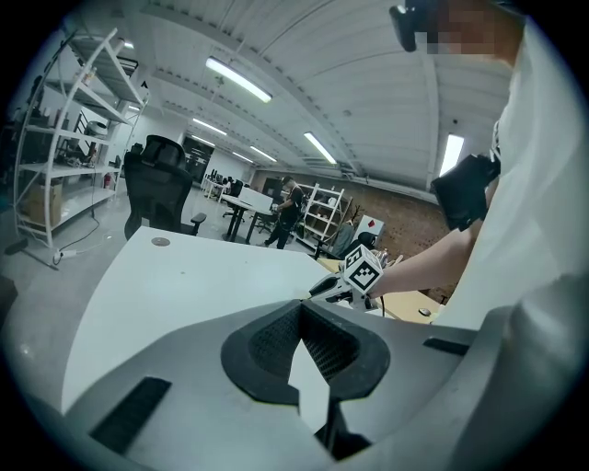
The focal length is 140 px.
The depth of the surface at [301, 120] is 2606 mm.
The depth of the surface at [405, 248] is 2913 mm.
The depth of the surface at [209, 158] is 4751 mm.
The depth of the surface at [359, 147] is 2741 mm.
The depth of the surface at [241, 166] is 5105 mm.
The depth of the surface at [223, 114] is 3045 mm.
